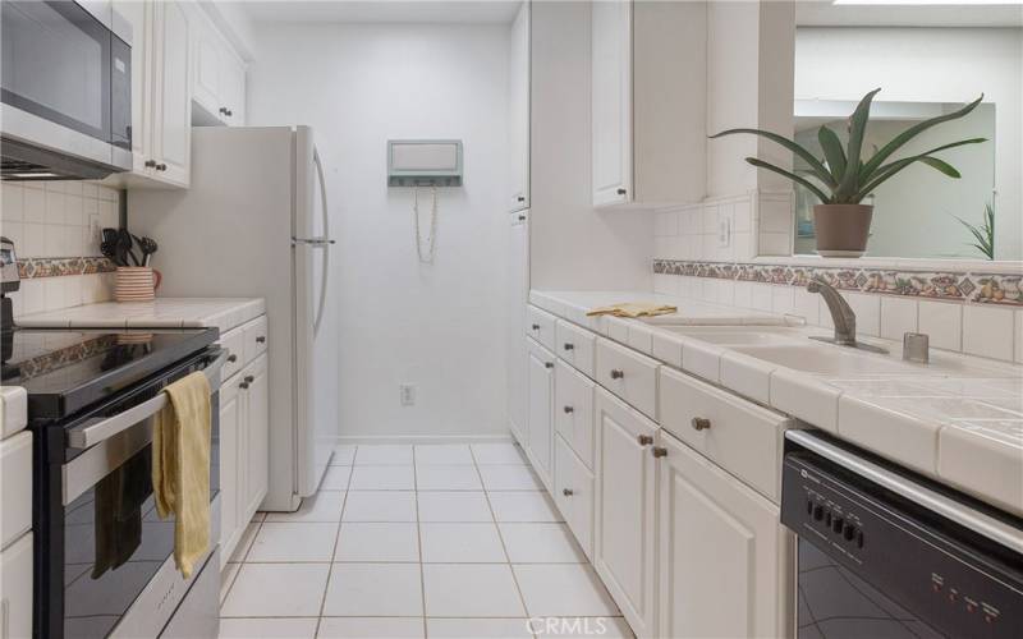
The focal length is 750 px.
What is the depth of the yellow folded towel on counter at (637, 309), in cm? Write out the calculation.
Edges: (588, 310), (677, 310)
Real size ~ 27.4 cm
Size in the image = 677 - 588 = 89 px
Distance from the camera = focal length * real size / size in the image = 750 * 27.4 / 89 = 230.9 cm
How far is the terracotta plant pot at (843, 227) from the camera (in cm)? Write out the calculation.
Edges: (813, 222), (871, 222)
Real size ~ 15.0 cm
Size in the image = 871 - 813 = 58 px
Distance from the camera = focal length * real size / size in the image = 750 * 15.0 / 58 = 194.0 cm
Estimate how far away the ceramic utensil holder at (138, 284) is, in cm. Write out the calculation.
Edges: (113, 284), (156, 284)
Real size ~ 16.2 cm
Size in the image = 156 - 113 = 43 px
Distance from the camera = focal length * real size / size in the image = 750 * 16.2 / 43 = 282.6 cm
